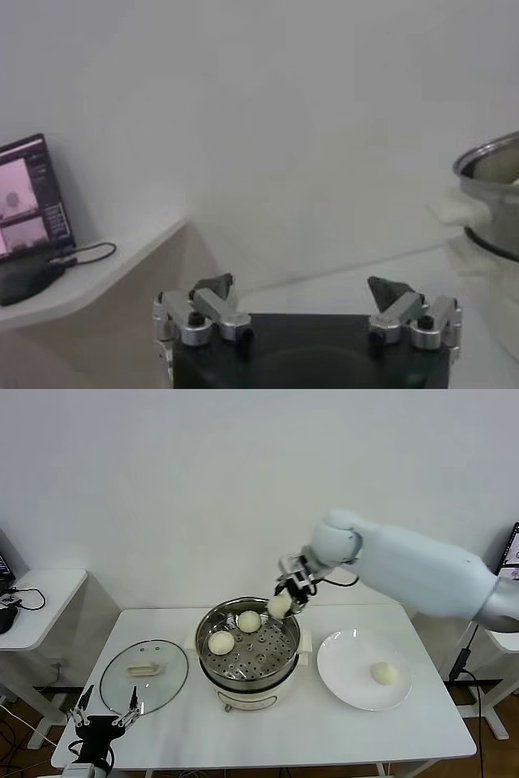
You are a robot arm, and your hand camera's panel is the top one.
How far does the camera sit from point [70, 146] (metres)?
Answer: 0.797 m.
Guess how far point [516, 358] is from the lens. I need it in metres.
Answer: 0.363 m.
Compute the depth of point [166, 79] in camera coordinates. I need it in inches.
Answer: 28.4 in.
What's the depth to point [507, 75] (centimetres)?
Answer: 57.8 cm.
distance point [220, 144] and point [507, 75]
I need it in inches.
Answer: 21.7 in.
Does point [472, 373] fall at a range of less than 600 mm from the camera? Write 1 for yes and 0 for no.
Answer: 1
